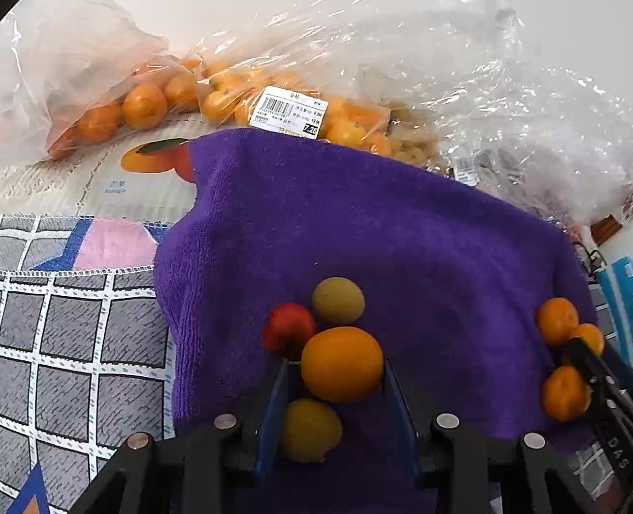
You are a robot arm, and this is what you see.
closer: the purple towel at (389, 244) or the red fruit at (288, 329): the red fruit
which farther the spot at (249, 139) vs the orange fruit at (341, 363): the spot at (249, 139)
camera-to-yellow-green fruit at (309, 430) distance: 9.9 centimetres
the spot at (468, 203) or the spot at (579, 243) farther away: the spot at (579, 243)
